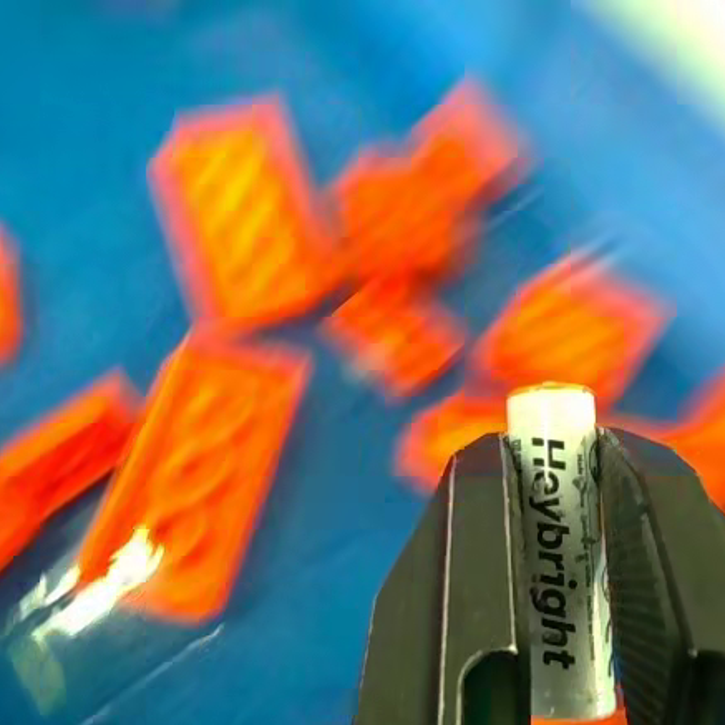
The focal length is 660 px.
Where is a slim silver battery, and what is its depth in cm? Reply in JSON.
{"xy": [551, 417], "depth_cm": 9.5}
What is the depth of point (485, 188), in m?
0.20
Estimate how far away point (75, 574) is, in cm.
15.0
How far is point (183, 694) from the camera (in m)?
0.15
